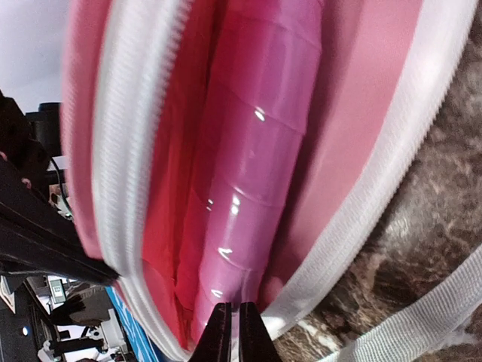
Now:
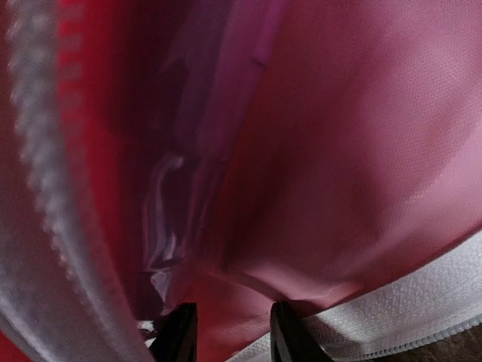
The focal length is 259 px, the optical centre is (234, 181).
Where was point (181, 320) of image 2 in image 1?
on the gripper
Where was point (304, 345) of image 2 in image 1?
on the gripper
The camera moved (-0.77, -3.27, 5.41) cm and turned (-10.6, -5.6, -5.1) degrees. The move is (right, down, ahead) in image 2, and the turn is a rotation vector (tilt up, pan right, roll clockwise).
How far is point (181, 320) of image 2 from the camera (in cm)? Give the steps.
Same point in image 1: it moves with the camera, so can't triangulate
Estimated depth: about 7.7 cm
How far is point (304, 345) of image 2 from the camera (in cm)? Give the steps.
Same point in image 1: it moves with the camera, so can't triangulate
Estimated depth: about 6.2 cm
